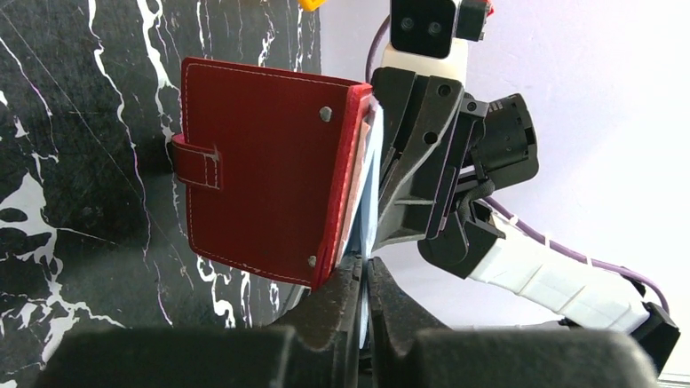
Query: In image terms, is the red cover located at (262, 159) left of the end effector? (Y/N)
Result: Y.
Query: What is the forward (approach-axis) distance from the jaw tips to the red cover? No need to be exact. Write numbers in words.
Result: One inch.
